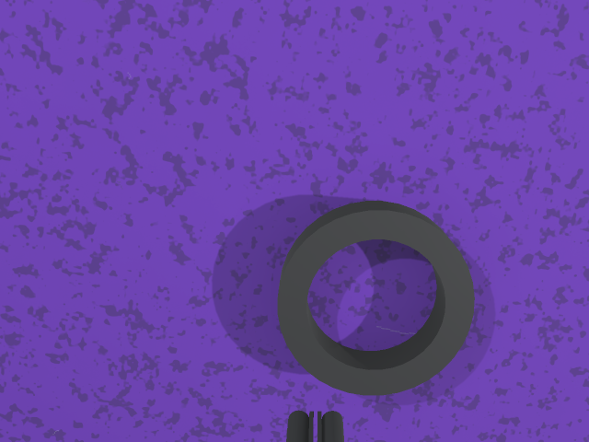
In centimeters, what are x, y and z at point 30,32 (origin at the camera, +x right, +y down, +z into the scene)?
(-13.7, -9.8, 32.8)

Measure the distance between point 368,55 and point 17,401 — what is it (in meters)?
0.289

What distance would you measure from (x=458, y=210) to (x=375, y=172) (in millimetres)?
52

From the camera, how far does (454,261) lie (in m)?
0.328

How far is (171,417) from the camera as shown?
1.248 feet

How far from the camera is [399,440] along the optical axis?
0.382m

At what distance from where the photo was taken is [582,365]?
0.368 meters

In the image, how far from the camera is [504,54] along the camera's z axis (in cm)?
32.5

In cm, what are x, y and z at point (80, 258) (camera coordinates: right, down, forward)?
(-12.1, 2.1, 35.7)

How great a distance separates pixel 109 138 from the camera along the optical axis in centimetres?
34.1

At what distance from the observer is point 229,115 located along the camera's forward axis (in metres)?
0.336

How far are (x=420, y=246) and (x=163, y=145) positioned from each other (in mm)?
150

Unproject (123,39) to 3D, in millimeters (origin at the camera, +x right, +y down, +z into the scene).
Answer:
(-89, -95, 328)

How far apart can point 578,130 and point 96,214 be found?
272 mm

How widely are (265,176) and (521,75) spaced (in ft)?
0.489

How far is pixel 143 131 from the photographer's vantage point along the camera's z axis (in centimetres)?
33.9

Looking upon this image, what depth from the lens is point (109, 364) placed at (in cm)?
37.3
